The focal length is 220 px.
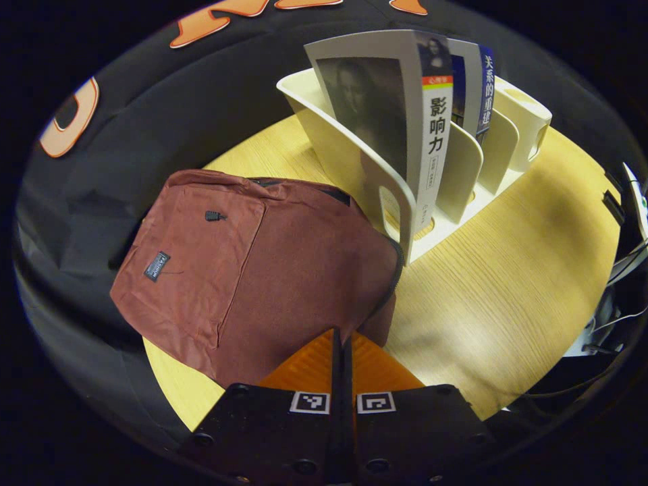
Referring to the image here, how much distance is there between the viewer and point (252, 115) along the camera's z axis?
41.2 cm

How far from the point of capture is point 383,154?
19.4 centimetres

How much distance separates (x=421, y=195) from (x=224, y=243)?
23.3 cm

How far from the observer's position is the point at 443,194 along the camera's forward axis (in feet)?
0.73

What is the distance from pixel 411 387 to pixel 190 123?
56.7 centimetres

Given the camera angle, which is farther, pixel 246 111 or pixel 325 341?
pixel 246 111

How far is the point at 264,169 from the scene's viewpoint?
36.5 cm

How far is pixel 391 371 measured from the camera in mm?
88

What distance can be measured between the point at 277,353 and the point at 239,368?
2.43 inches

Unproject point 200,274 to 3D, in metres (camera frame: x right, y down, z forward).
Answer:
(-0.161, 0.045, 0.246)

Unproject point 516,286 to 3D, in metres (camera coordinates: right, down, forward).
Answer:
(0.216, 0.055, 0.166)

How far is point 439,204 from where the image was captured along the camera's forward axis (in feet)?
0.79

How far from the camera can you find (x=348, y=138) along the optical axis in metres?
0.14

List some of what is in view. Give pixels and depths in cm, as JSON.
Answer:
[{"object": "schoolbag", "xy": [255, 270], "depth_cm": 23.2}, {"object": "bookshelf", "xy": [448, 177], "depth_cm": 19.3}, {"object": "table", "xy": [511, 283], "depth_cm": 17.0}]

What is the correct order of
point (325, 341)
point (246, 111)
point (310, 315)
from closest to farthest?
point (325, 341), point (310, 315), point (246, 111)

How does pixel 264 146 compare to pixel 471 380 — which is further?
pixel 264 146

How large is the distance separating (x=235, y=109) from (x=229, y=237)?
36.7cm

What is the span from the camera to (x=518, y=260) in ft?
0.58
